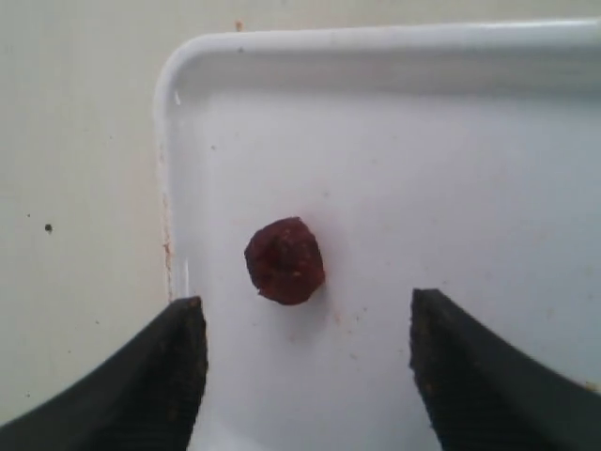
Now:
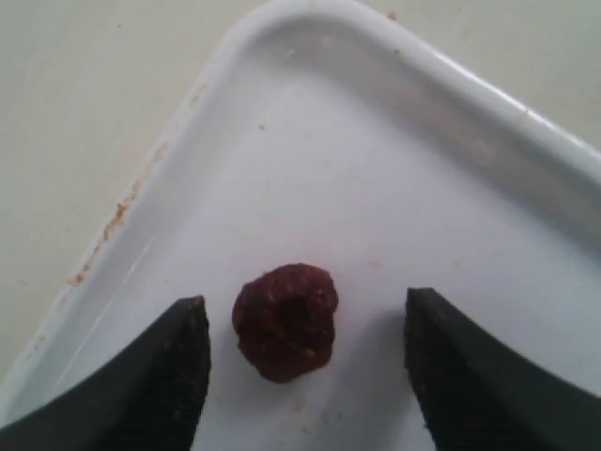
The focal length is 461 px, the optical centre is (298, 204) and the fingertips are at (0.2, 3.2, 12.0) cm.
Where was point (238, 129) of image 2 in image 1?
[199, 158]
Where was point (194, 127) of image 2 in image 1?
[172, 173]
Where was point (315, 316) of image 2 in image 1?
[286, 249]
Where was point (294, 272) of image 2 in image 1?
[266, 230]
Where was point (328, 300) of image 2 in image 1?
[298, 234]
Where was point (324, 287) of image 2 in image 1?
[291, 227]
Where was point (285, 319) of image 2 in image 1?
[273, 262]
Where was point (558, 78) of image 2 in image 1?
out of view
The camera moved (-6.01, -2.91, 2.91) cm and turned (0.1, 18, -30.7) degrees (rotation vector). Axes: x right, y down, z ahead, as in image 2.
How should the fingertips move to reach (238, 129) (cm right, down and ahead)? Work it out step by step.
Match in image 1: (199, 158)
Lens distortion: small
Without the rotation = (199, 158) rotated by (-0.1, -18, 30.7) degrees = (83, 63)
Shift in x = 83 - 238 = -155 px
Pixels from centre = 83 - 298 = -215 px
Depth = (focal length · move right - pixels from centre · move ahead) / shift = (461 · (-6.01) - (-215) · 2.91) / (-155) = (-2770.61 - (-625.65)) / (-155) = -2144.96 / (-155) = 13.8 cm
Right of the camera = (x - centre x) · depth / focal length = (238 - 298) · 13.8 / 461 = -1.8 cm
Down from the camera = (y - centre y) · depth / focal length = (129 - 204) · 13.8 / 461 = -2.2 cm
Offset = (right, down, depth) - fingertips = (-1.8, -2.2, 13.8) - (0.2, 3.2, 12.0) = (-2.0, -5.4, 1.8) cm
Is that point where the fingertips would close? no
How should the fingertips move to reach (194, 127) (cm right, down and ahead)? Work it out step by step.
Match in image 1: (172, 173)
Lens distortion: small
Without the rotation = (172, 173) rotated by (-0.1, -18, 30.7) degrees = (44, 60)
Shift in x = 44 - 194 = -150 px
Pixels from centre = 44 - 298 = -254 px
Depth = (focal length · move right - pixels from centre · move ahead) / shift = (461 · (-6.01) - (-254) · 2.91) / (-150) = (-2770.61 - (-739.14)) / (-150) = -2031.47 / (-150) = 13.5 cm
Right of the camera = (x - centre x) · depth / focal length = (194 - 298) · 13.5 / 461 = -3.0 cm
Down from the camera = (y - centre y) · depth / focal length = (127 - 204) · 13.5 / 461 = -2.3 cm
Offset = (right, down, depth) - fingertips = (-3.0, -2.3, 13.5) - (0.2, 3.2, 12.0) = (-3.2, -5.5, 1.5) cm
Is that point where the fingertips would close? no
